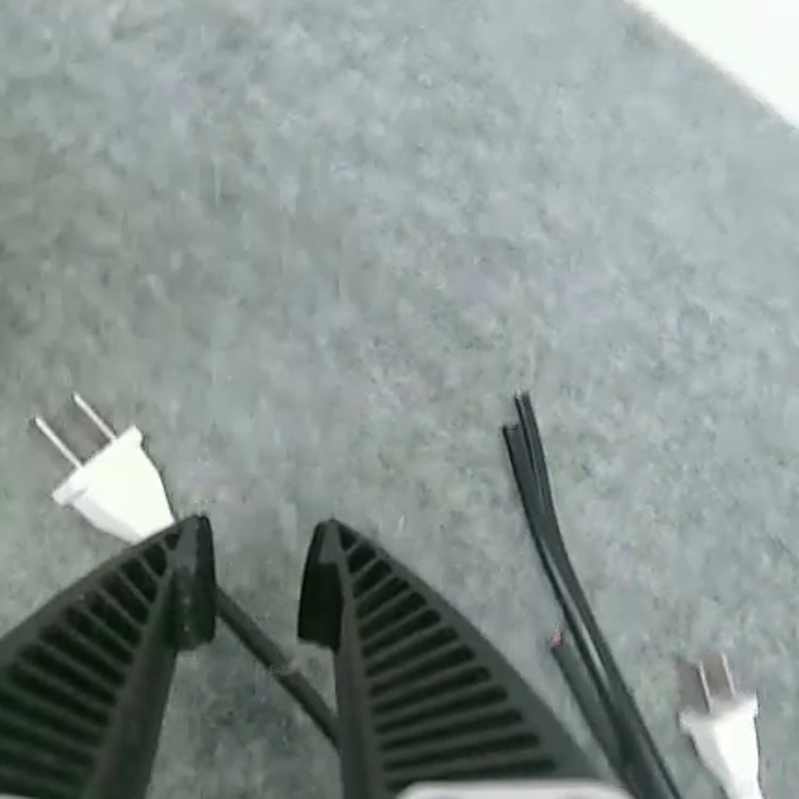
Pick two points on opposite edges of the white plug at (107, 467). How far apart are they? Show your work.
Physical size ≈ 2.3 cm
Opposite edges: (52, 492), (144, 452)
Size in the image = √((144 − 52)² + (492 − 452)²) = 100 px
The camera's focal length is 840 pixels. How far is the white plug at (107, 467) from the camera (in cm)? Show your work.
Depth = focal length × physical size ÷ size in the image = 840 × 2.3 ÷ 100 = 19.3 cm
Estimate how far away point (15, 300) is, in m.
0.214
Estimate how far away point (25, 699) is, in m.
0.088
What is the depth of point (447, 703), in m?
0.091
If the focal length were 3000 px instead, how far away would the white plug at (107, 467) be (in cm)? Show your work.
Depth = focal length × physical size ÷ size in the image = 3000 × 2.3 ÷ 100 = 69.0 cm
